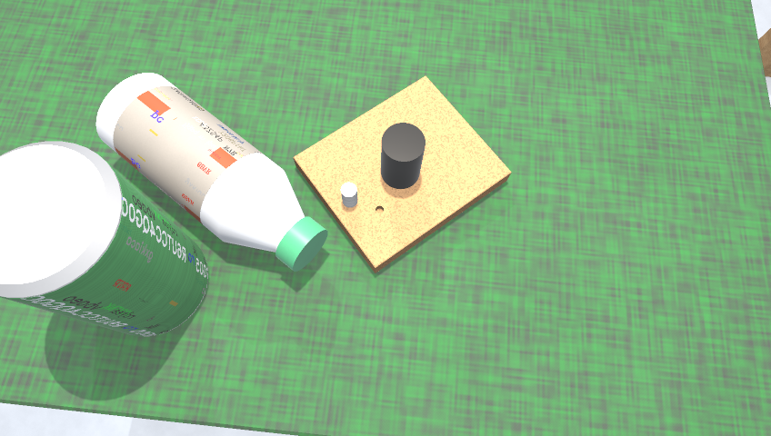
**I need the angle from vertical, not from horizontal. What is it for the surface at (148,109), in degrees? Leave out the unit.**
88

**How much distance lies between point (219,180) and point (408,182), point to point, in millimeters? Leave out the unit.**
111

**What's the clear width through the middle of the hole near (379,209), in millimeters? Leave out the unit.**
5

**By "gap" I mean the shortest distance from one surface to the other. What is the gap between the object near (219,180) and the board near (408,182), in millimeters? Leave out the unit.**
14

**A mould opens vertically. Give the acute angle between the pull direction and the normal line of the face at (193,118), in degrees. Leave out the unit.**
31

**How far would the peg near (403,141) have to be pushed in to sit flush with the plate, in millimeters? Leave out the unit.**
39

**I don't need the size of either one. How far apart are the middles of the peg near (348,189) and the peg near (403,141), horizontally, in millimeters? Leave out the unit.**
38

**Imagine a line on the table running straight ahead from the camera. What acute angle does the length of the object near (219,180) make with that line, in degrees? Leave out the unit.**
55

